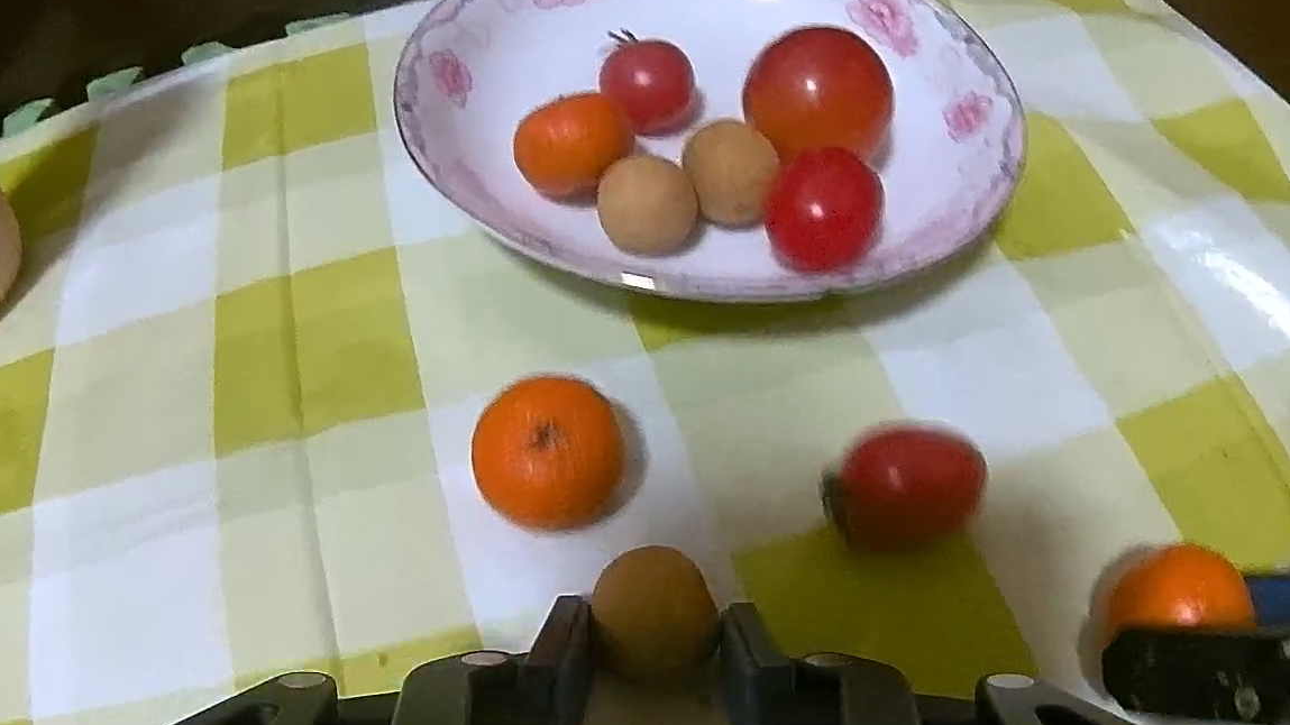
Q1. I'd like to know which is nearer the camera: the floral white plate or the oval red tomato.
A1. the oval red tomato

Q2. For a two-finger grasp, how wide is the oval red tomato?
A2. 36 mm

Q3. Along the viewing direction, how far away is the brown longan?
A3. 146 mm

